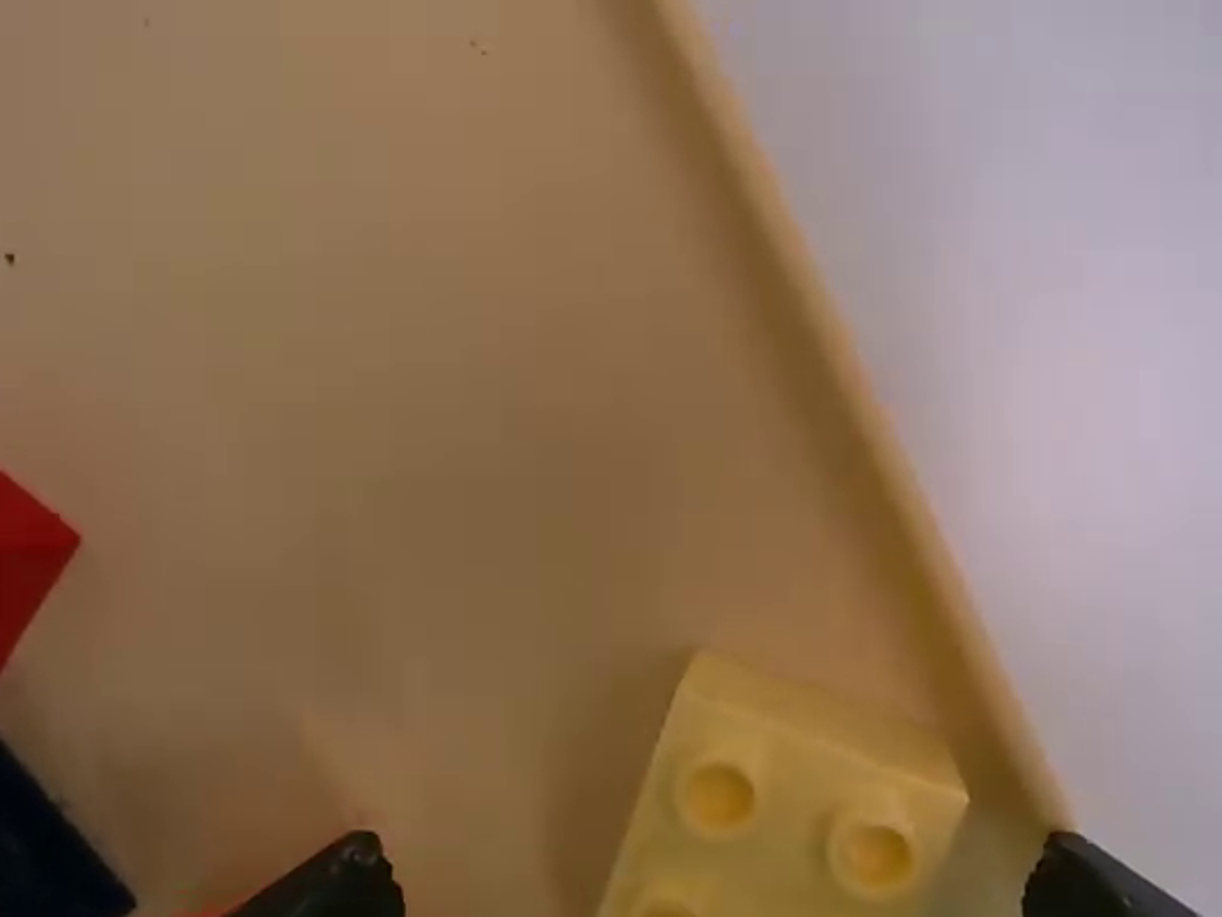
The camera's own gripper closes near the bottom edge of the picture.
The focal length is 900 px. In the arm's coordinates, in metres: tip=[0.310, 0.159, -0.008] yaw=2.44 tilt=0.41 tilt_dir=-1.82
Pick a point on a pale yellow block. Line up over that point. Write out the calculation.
Pale yellow block: at (764, 895)
Spot straight below the gripper: (707, 883)
Offset right in the image ~ 0.006 m
Offset up in the image ~ 0.000 m
Image right, in the arm's axes = (cos(yaw), sin(yaw)) = (cos(2.44), sin(2.44)) = (-0.764, 0.645)
Image up, in the arm's axes = (-sin(yaw), cos(yaw)) = (-0.645, -0.764)
Move = offset right * image right + offset up * image up = 0.006 * (-0.764, 0.645) + 0.000 * (-0.645, -0.764) = (-0.005, 0.004) m
Goal = tip + move = (0.310, 0.159) + (-0.005, 0.004) = (0.305, 0.163) m
Distance to move = sqrt((-0.005)**2 + 0.004**2) = 0.006 m
Already lined up (within 0.02 m)? 0.006 < 0.02, so yes
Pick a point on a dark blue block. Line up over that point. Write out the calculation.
Dark blue block: at (17, 872)
Spot straight below the gripper: (707, 883)
Offset right in the image ~ -0.088 m
Offset up in the image ~ -0.005 m
Image right, in the arm's axes = (cos(yaw), sin(yaw)) = (cos(2.44), sin(2.44)) = (-0.764, 0.645)
Image up, in the arm's axes = (-sin(yaw), cos(yaw)) = (-0.645, -0.764)
Move = offset right * image right + offset up * image up = -0.088 * (-0.764, 0.645) + (-0.005) * (-0.645, -0.764) = (0.070, -0.053) m
Goal = tip + move = (0.310, 0.159) + (0.070, -0.053) = (0.380, 0.106) m
Distance to move = sqrt(0.070**2 + (-0.053)**2) = 0.088 m
Already lined up (within 0.02 m)? 0.088 >= 0.02, so no
